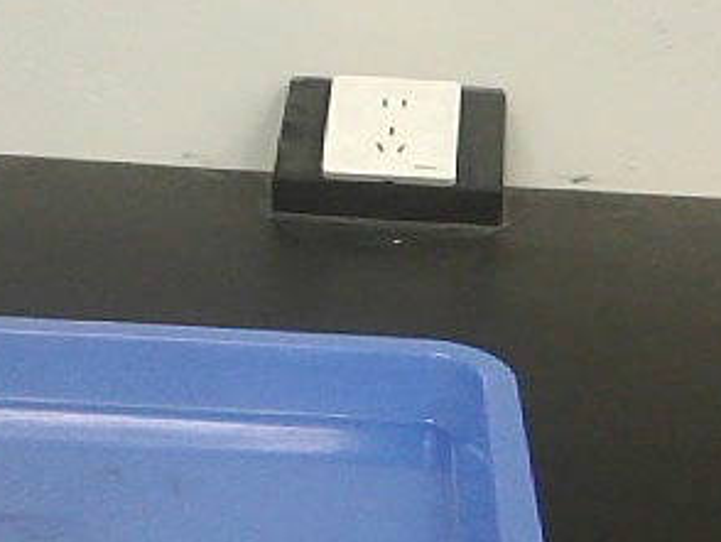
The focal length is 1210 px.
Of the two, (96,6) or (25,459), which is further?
(96,6)

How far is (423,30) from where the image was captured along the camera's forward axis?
0.827 metres

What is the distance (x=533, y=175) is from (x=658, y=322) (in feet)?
0.785

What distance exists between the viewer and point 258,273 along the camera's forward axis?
2.232 ft

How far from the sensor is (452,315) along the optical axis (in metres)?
0.636

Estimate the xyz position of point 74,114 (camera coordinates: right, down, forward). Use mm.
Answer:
(-198, -109, 866)

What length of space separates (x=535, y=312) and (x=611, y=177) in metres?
0.239

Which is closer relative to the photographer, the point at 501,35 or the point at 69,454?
the point at 69,454

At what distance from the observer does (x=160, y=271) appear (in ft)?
2.220

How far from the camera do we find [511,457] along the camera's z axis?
0.446 meters

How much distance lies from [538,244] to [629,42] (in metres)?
0.172

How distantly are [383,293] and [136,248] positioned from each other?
0.488ft

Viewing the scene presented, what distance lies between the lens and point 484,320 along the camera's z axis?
63.4 cm

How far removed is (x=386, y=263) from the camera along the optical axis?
0.702m

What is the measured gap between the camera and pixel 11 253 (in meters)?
0.685

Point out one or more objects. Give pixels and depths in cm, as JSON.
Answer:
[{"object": "white socket", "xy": [393, 131], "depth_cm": 79.9}, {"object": "blue tray", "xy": [508, 440], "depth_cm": 45.7}]

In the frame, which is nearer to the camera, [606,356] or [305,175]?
[606,356]

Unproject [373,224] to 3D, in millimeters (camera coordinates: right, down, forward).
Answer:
(9, -29, 766)
